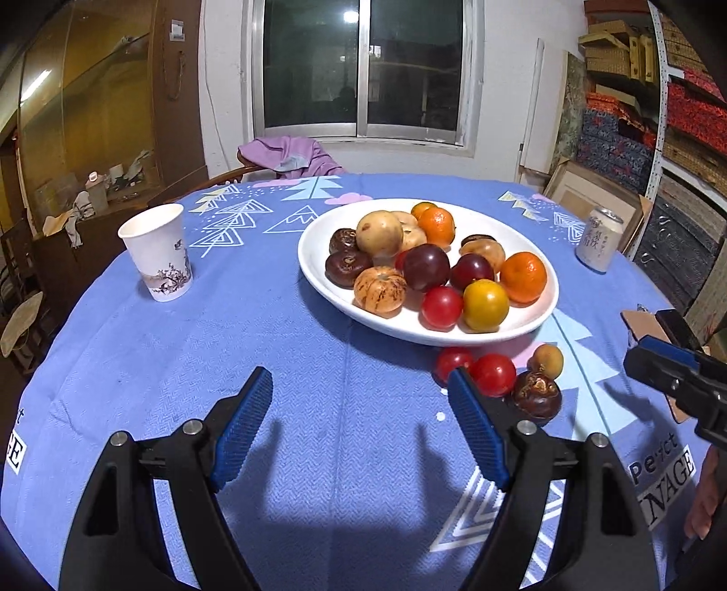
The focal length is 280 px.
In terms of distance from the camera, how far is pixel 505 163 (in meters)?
1.26

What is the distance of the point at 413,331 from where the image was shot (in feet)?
0.54

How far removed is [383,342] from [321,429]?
0.08 metres

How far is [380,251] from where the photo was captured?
24.6 cm

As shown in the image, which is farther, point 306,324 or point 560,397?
point 306,324

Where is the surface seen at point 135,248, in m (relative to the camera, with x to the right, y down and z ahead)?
(-0.204, -0.046, 0.191)

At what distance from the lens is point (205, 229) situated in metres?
0.37

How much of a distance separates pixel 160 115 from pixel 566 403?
1.31 m

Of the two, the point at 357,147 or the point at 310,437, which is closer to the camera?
the point at 310,437

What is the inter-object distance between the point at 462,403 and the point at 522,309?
6.52 inches

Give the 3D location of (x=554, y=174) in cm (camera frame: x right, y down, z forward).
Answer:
(109.0, -69.6, 116.4)

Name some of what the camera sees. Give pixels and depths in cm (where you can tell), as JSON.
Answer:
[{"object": "floral paper cup", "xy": [159, 252], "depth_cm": 20.5}, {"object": "pale drink can", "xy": [599, 240]}]

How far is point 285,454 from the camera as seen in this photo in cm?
13.8

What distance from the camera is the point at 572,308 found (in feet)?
0.80

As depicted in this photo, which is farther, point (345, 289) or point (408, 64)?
point (408, 64)

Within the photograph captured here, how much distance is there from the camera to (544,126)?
1061 millimetres

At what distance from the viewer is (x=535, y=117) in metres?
1.04

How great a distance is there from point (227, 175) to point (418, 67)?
42.95 inches
